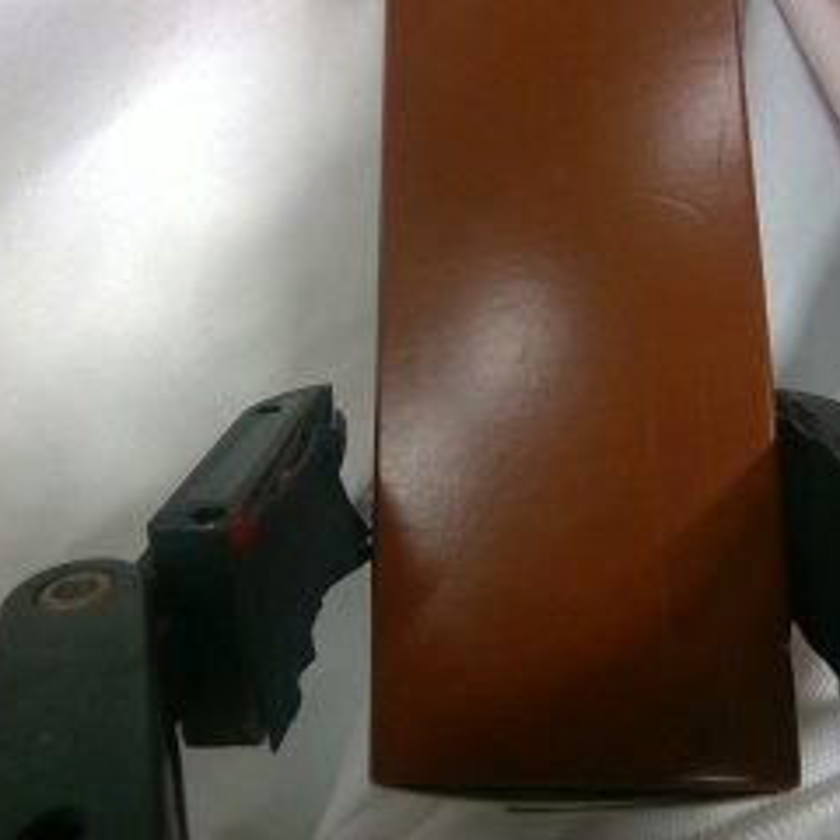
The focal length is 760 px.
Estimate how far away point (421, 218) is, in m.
0.092
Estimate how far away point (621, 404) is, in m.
0.087
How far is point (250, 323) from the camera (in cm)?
16.1
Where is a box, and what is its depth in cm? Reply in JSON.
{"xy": [579, 435], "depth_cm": 8.7}
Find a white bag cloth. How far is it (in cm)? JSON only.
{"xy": [1, 264], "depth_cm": 15.3}
